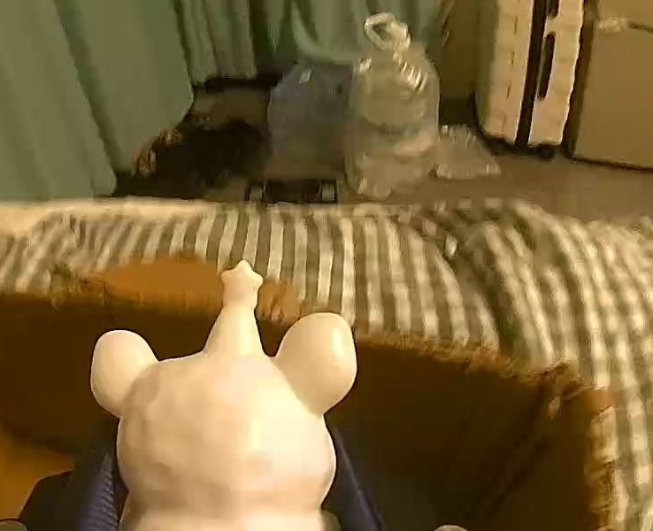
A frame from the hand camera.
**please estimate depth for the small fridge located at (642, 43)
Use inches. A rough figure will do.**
55 in.

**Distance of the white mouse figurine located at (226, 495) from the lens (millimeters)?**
85 mm.

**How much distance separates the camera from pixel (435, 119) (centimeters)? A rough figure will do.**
159 cm.

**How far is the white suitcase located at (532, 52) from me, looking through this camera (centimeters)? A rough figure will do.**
151 cm.

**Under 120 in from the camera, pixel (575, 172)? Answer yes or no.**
Yes.

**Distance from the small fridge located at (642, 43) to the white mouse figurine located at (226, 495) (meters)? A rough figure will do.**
1.84 m.

